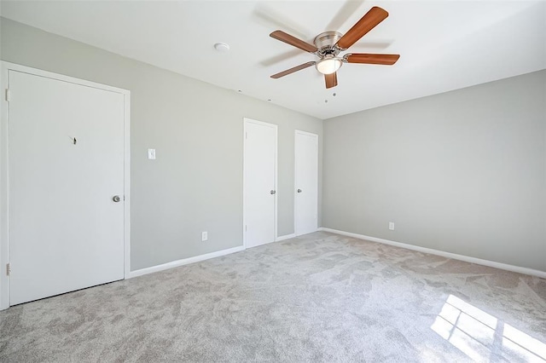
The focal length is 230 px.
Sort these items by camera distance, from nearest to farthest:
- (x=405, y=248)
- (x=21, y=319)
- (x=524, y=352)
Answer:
(x=524, y=352)
(x=21, y=319)
(x=405, y=248)

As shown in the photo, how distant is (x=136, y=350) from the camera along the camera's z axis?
60.0 inches

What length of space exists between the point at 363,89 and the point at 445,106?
1.29 metres

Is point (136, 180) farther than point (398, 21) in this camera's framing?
Yes

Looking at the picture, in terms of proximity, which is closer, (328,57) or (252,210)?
(328,57)

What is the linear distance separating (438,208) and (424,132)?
4.03ft

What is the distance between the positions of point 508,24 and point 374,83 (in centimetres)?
135

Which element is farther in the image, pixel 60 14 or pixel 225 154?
pixel 225 154

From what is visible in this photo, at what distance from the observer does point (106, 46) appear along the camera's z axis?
2.36 m

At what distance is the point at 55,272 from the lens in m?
2.19

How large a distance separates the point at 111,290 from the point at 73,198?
39.8 inches

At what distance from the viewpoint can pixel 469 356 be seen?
1.49m

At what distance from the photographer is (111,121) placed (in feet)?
8.16

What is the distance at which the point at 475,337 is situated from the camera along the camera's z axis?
5.51ft

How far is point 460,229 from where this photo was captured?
334 cm

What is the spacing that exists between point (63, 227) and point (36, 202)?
0.32 m

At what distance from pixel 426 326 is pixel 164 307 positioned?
220 centimetres

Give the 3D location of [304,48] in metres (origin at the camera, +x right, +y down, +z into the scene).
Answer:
(0.27, -1.13, 1.94)

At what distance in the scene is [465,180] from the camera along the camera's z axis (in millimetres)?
3297

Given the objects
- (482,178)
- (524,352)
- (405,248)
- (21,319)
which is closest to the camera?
(524,352)

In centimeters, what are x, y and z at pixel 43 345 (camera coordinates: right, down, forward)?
(-158, 113, 156)

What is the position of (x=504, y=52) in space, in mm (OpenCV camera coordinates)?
(2444, -1364, 2398)

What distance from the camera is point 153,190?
9.12ft
